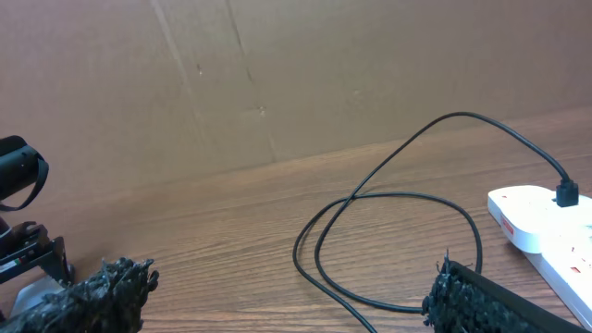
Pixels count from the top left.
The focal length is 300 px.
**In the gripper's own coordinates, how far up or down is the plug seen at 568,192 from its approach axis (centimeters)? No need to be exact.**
down 6 cm

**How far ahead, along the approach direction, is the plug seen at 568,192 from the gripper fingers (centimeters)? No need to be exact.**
approximately 15 cm

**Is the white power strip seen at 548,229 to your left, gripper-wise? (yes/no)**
no

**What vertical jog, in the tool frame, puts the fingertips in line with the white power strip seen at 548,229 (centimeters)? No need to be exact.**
down 9 cm

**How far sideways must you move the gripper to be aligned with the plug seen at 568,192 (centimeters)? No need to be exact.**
right 24 cm

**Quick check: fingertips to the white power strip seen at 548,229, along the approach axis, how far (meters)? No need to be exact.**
approximately 0.14 m

